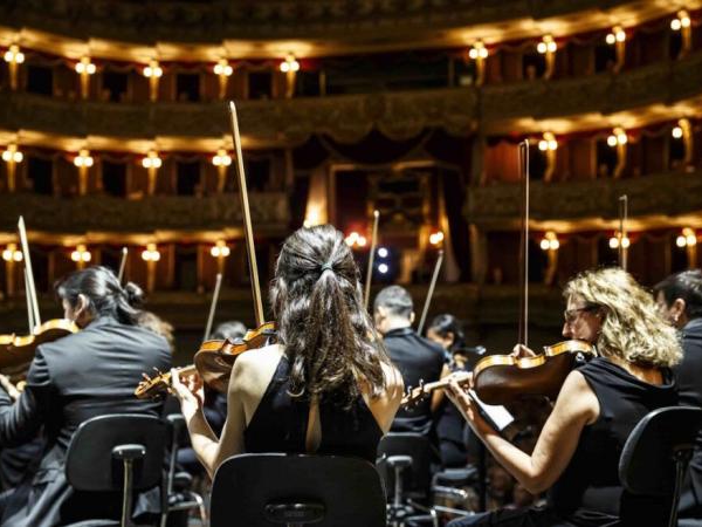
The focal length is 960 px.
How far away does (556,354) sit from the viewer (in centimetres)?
353

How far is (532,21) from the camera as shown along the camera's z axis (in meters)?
20.8

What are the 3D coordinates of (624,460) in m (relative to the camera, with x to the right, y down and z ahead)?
(0.90, 0.65, 3.15)

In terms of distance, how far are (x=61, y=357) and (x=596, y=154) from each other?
18784 millimetres

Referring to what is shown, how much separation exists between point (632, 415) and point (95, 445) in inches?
82.4

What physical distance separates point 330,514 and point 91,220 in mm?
20531

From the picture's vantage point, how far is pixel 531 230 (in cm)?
2100

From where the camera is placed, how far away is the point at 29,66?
73.6ft

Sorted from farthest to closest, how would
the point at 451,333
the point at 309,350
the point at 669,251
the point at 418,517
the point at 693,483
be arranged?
the point at 669,251 → the point at 451,333 → the point at 418,517 → the point at 693,483 → the point at 309,350

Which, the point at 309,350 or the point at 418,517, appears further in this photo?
the point at 418,517

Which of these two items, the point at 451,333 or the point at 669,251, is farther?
the point at 669,251

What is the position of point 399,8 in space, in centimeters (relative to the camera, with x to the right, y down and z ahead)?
(112, -585, 2209)

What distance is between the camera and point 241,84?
76.3 ft

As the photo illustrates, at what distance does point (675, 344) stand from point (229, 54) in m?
20.7

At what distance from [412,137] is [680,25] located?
6.07 metres

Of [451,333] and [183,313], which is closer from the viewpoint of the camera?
[451,333]

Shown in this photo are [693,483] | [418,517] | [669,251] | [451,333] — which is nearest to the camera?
[693,483]

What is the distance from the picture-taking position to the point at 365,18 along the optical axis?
22.1 meters

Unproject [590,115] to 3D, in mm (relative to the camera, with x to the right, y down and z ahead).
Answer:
(5104, -3157, 20404)

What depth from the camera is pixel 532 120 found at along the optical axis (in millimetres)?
20864

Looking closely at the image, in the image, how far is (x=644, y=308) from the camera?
136 inches

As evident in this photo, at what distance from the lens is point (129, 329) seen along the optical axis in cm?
437

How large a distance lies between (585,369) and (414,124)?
60.7ft
